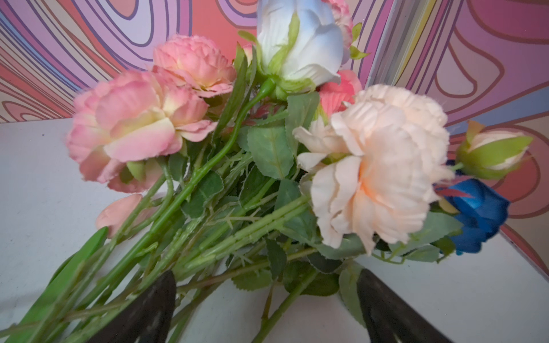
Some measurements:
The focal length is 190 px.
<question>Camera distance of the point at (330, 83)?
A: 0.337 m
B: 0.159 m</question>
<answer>B</answer>
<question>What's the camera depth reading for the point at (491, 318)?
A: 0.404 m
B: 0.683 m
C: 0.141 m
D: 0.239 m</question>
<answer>C</answer>
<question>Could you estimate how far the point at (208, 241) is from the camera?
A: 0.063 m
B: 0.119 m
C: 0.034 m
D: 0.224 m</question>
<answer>B</answer>
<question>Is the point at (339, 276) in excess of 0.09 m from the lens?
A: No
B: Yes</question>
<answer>B</answer>
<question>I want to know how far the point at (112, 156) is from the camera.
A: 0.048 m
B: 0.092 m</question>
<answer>B</answer>
